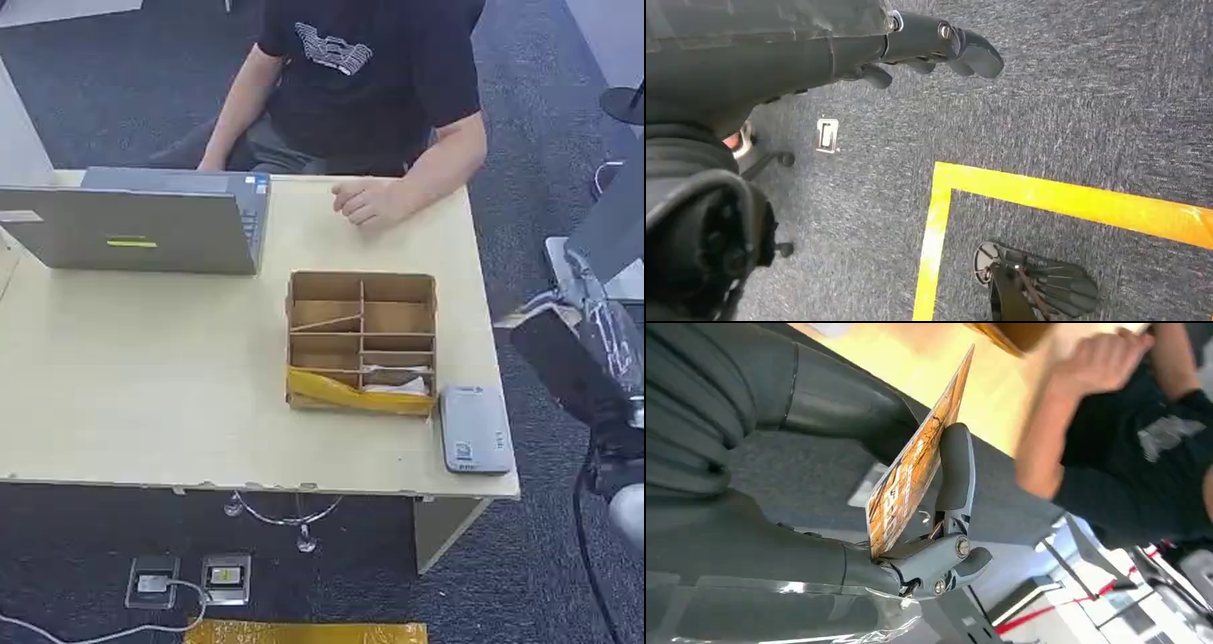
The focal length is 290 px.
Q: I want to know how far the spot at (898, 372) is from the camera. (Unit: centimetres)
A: 37.6 cm
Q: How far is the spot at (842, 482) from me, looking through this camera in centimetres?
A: 153.9 cm
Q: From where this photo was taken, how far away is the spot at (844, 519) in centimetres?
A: 176.3 cm
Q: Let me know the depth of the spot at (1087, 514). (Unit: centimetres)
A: 66.9 cm
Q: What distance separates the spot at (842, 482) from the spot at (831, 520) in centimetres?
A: 30.9 cm
